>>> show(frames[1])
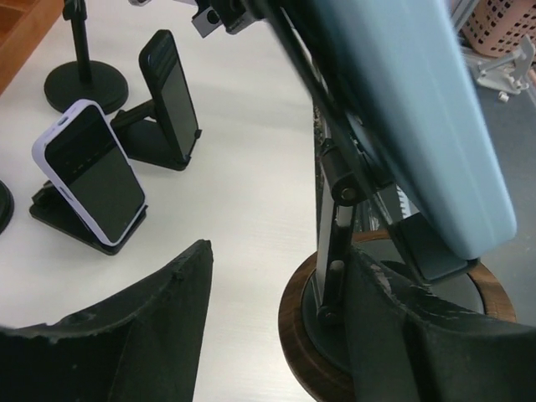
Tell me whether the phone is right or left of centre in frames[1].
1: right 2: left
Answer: 1
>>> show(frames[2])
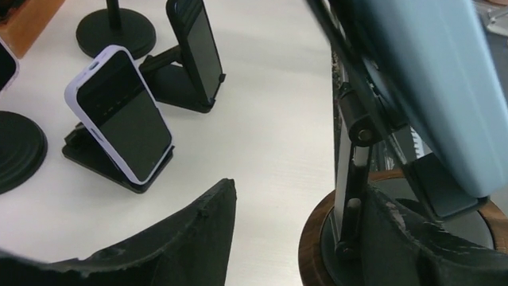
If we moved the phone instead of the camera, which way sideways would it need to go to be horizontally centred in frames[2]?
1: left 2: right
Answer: 1
